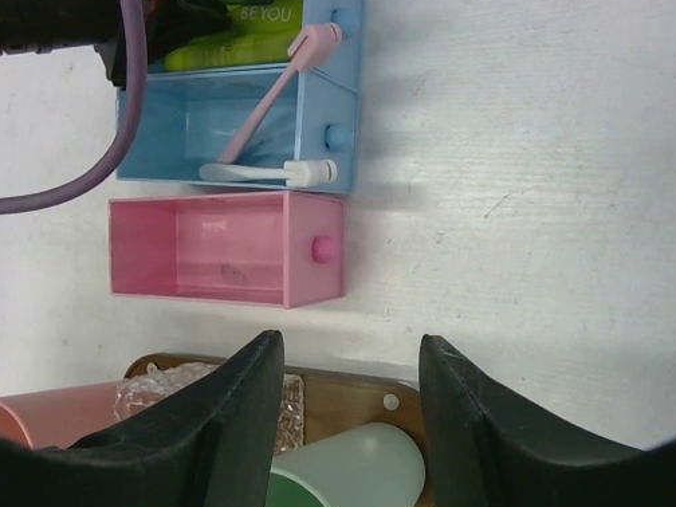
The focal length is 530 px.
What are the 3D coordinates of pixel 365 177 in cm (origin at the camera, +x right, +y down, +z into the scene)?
(2.0, -5.5, 38.8)

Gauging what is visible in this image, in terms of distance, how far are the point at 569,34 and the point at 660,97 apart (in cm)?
6.6

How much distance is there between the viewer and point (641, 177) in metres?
0.30

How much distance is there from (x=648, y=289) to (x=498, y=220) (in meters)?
0.10

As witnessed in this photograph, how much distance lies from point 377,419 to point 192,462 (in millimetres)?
304

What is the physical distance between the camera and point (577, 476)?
0.04 meters

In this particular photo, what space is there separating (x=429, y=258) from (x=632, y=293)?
12.8cm

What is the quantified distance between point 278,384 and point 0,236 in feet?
1.93

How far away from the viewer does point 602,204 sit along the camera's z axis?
312 millimetres

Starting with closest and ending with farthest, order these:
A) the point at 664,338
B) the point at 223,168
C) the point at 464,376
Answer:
the point at 464,376, the point at 664,338, the point at 223,168

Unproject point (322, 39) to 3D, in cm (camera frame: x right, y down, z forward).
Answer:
(-0.8, -11.7, 29.5)

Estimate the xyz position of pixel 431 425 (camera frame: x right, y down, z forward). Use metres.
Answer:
(0.022, 0.040, 0.120)

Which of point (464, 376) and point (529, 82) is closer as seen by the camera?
point (464, 376)

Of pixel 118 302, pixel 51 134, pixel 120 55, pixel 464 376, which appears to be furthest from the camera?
pixel 51 134

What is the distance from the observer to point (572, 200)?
321 millimetres

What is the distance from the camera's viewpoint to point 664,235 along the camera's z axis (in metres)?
0.30

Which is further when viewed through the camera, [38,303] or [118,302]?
[38,303]

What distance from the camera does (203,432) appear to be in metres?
0.08

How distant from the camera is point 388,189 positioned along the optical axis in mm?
379

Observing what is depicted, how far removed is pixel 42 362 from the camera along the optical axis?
0.57 metres

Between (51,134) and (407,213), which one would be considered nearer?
(407,213)

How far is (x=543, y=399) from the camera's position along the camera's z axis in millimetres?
329

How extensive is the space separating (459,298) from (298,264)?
0.11 m
